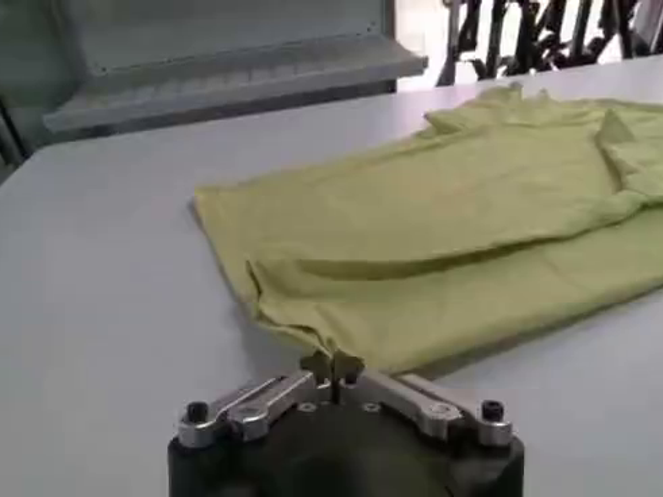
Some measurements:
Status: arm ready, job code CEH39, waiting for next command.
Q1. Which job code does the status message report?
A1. The job code reported is CEH39.

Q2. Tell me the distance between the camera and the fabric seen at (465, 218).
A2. 363 mm

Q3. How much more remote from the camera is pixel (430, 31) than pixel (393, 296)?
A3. 1115 mm

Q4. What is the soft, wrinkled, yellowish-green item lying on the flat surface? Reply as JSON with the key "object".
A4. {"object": "piece of fabric"}

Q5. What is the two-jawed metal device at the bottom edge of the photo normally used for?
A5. Gripping and holding things

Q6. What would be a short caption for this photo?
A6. Gripper near a rumpled garment

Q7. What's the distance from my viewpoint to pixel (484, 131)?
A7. 507 mm

